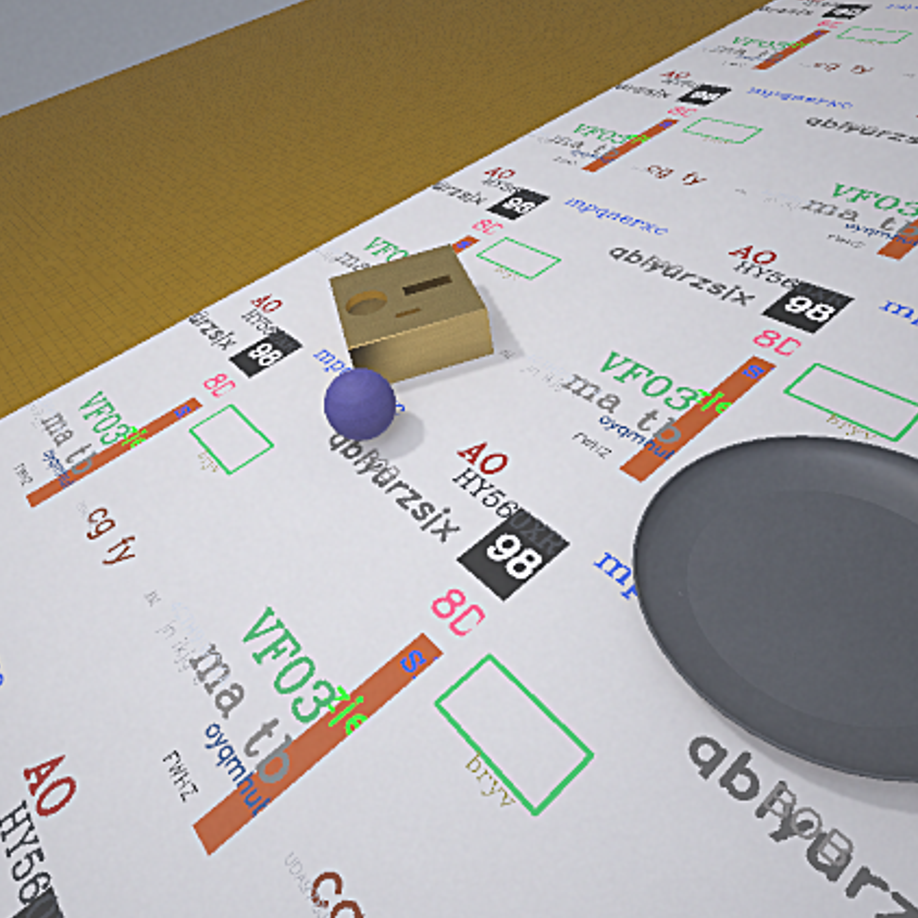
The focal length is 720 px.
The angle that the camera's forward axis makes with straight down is 44 deg.
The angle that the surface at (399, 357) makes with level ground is 90 deg.
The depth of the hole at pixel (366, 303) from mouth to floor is 0.2 in.
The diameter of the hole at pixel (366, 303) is 1.1 in.
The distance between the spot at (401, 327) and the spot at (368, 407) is 2.6 in.
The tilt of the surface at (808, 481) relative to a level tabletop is 15 deg.
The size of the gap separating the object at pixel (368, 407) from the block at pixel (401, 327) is 0.6 in.
